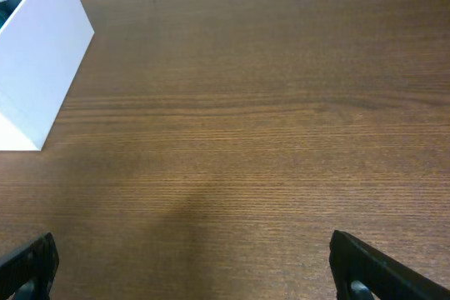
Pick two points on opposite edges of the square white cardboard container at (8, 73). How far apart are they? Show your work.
Actual span ~ 11.6 cm
Edge pixels: (8, 20), (8, 149)
Span in the image = 149 - 20 = 129 px
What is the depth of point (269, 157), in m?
0.223
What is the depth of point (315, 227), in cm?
18.8
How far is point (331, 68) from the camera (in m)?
0.268
